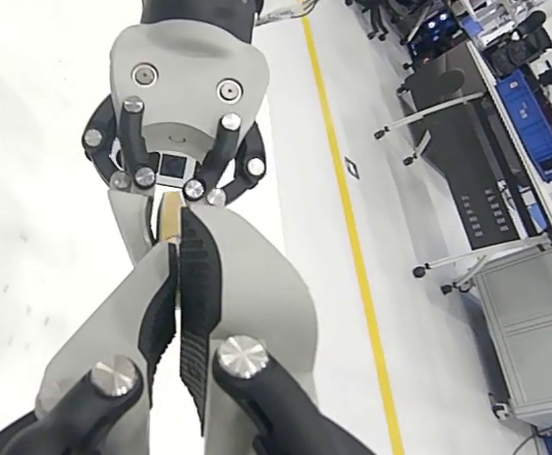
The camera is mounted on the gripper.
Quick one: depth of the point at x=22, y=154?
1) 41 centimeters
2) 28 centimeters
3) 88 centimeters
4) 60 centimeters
1
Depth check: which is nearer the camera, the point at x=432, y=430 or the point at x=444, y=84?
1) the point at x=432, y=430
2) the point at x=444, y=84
1
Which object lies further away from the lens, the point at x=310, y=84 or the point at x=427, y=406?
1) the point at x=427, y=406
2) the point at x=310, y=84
2
